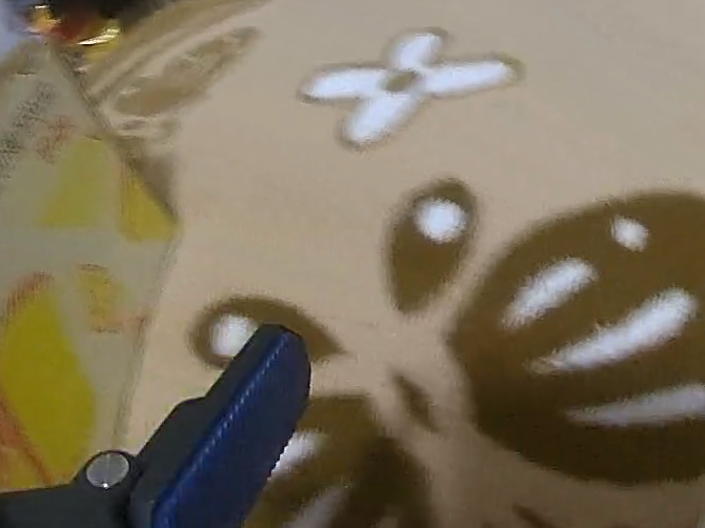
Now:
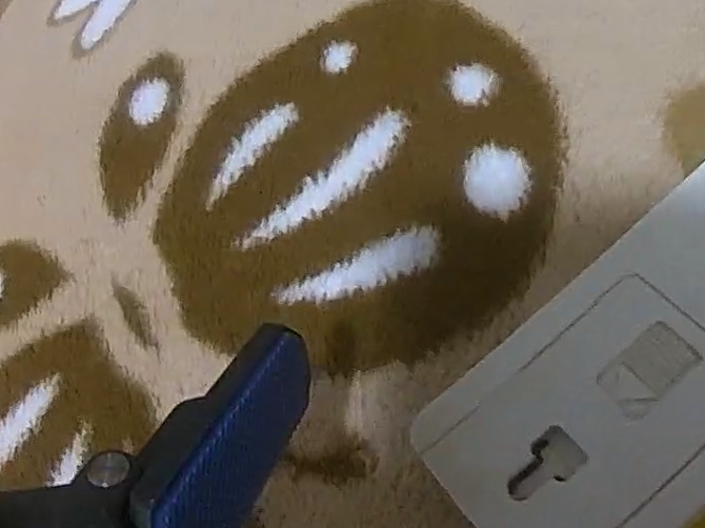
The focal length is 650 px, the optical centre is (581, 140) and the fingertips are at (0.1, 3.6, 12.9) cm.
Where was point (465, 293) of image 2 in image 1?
out of view
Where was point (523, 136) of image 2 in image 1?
out of view
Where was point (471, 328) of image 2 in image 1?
out of view
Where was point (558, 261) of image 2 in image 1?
out of view
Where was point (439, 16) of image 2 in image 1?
out of view
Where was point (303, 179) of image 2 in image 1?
[597, 327]
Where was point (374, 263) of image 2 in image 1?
[658, 406]
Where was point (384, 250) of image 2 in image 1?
[667, 398]
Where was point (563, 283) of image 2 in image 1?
out of view
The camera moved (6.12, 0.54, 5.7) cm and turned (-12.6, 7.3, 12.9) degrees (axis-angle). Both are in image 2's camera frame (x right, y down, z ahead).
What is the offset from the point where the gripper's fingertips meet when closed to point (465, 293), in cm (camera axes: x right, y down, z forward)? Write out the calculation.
Same point in image 1: out of view, so can't triangulate
Estimated depth ≈ 14.0 cm
Right of the camera = (x − centre x) × depth ÷ focal length = (465 − 581) × 14.0 ÷ 650 = -2.5 cm
Down from the camera = (y − centre y) × depth ÷ focal length = (293 − 140) × 14.0 ÷ 650 = 3.3 cm
From the fingertips = (right, down, depth) − fingertips = (-2.5, 3.3, 14.0) − (0.1, 3.6, 12.9) = (-2.6, -0.3, 1.1) cm
Would closing now pinch that exact spot? maybe
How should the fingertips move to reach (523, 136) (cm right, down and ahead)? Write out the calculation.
Same point in image 1: out of view, so can't triangulate
Estimated depth ≈ 16.0 cm
Right of the camera = (x − centre x) × depth ÷ focal length = (523 − 581) × 16.0 ÷ 650 = -1.4 cm
Down from the camera = (y − centre y) × depth ÷ focal length = (136 − 140) × 16.0 ÷ 650 = -0.1 cm
From the fingertips = (right, down, depth) − fingertips = (-1.4, -0.1, 16.0) − (0.1, 3.6, 12.9) = (-1.5, -3.7, 3.1) cm
Would closing now pinch that exact spot? no
